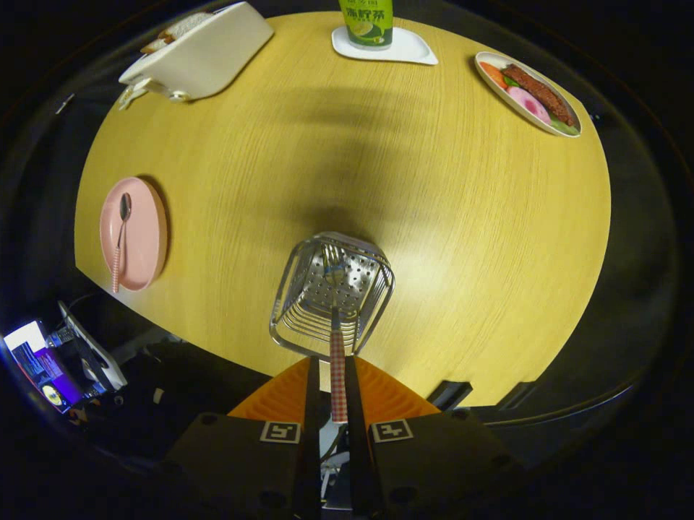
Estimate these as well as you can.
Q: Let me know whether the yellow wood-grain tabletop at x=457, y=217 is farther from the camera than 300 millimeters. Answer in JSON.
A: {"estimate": false}
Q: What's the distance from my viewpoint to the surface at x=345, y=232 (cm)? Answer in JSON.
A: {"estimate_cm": 25.5}
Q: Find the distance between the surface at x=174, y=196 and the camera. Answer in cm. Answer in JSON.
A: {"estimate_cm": 27.0}
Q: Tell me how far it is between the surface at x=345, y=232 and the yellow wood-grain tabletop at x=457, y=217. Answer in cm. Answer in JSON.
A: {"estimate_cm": 12.6}
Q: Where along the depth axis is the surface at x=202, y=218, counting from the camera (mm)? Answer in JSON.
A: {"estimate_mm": 272}
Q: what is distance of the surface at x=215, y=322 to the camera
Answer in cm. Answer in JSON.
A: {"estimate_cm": 30.6}
